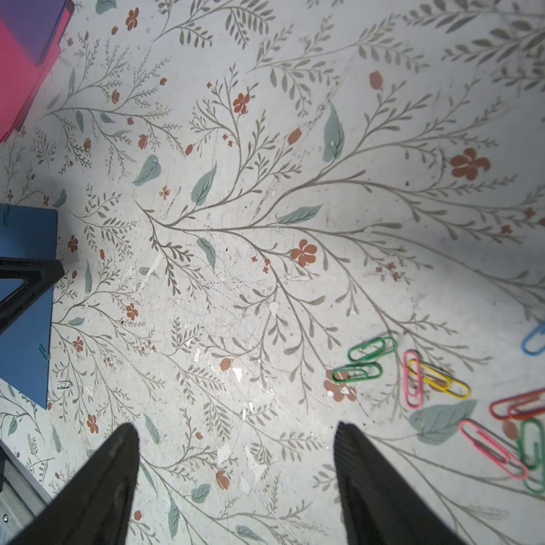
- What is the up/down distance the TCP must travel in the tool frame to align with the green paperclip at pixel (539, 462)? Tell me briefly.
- Go 4.5 centimeters down.
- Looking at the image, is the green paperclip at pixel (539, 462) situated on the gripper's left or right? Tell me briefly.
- I'm going with right.
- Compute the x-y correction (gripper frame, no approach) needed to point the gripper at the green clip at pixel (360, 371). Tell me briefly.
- It's 6.6 centimeters right and 3.7 centimeters down.
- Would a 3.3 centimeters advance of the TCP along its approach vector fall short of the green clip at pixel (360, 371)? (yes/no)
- yes
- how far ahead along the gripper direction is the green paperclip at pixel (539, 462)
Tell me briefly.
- That'd be 2.4 centimeters.
